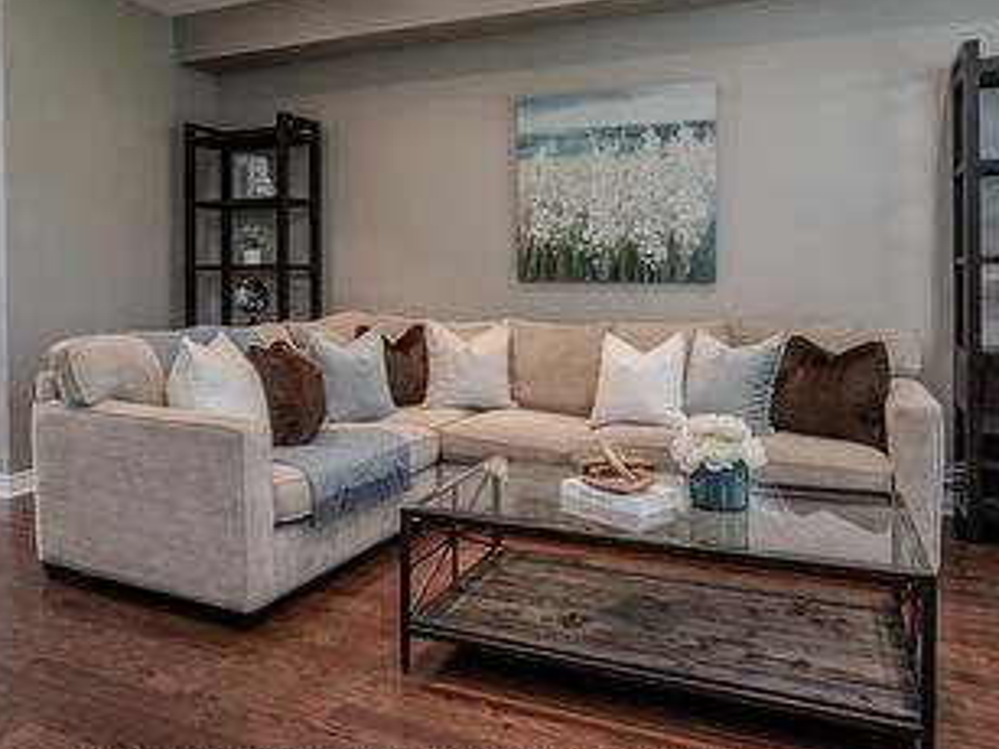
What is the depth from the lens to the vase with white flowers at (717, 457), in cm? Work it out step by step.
Edges: (717, 414), (717, 512)
Physical size across the view ≈ 27.1 cm
Size in the image = 512 − 414 = 98 px
Focal length ≈ 840 px
Depth = focal length × physical size / size in the image = 840 × 27.1 / 98 = 232.3 cm
